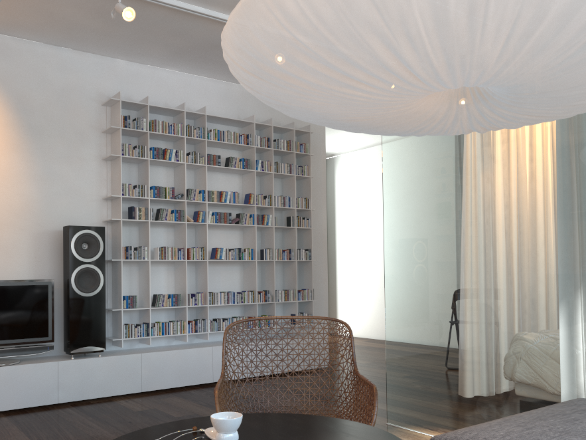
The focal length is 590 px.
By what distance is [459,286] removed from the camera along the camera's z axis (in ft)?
10.5

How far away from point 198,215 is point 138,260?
688 mm

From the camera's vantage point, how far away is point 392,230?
3634 millimetres

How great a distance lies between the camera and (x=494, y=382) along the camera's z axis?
9.83 feet

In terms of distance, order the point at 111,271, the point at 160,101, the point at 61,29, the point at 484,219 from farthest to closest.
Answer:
the point at 160,101, the point at 111,271, the point at 61,29, the point at 484,219

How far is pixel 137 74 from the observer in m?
5.17

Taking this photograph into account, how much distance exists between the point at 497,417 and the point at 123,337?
2.96 m

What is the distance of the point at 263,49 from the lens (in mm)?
1594

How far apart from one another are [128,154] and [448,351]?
3014 mm

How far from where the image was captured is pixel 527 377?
286 cm

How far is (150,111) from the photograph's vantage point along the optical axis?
16.9ft

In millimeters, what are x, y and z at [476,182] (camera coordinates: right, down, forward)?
(980, -198, 3160)

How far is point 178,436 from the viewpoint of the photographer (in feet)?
5.47

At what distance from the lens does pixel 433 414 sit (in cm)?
330

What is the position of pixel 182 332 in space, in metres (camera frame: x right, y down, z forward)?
(-0.95, 0.97, 4.98)

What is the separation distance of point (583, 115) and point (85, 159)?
3683 millimetres

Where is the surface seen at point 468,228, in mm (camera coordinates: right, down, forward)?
(950, 50, 3183)

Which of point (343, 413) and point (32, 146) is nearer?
point (343, 413)

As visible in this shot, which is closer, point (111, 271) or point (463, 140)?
point (463, 140)

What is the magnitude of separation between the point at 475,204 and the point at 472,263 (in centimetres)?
32

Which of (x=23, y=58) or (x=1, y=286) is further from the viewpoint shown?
(x=23, y=58)

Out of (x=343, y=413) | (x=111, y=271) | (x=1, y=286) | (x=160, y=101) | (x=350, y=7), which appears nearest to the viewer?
(x=350, y=7)

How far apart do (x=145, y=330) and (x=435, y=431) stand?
100 inches
